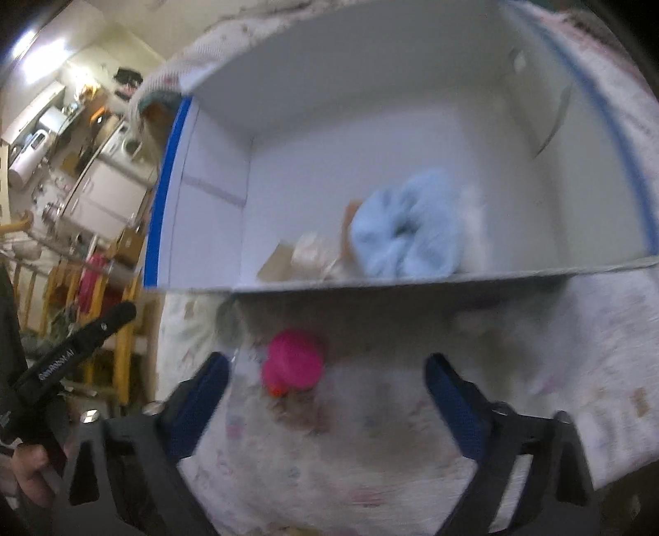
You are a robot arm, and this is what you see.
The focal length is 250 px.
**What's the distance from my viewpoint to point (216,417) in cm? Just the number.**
22.4

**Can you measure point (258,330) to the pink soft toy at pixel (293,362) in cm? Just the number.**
8.3

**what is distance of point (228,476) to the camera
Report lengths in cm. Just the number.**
19.6

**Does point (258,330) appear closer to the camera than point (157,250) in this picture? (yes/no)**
No

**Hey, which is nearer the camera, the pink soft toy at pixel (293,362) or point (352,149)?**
pink soft toy at pixel (293,362)

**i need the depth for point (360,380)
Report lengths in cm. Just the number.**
18.3

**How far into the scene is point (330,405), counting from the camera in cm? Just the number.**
18.5

